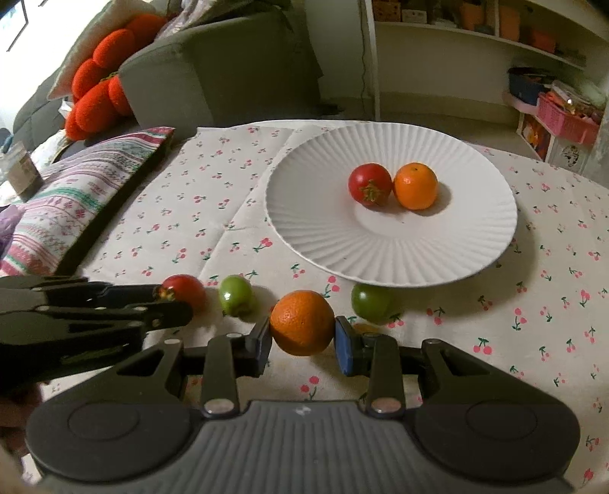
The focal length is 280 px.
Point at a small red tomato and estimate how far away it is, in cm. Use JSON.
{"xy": [371, 184], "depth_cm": 22.3}
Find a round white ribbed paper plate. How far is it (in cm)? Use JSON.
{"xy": [440, 244], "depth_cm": 19.3}
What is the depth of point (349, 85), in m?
1.03
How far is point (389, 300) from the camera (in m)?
0.17
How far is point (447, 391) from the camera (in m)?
0.06
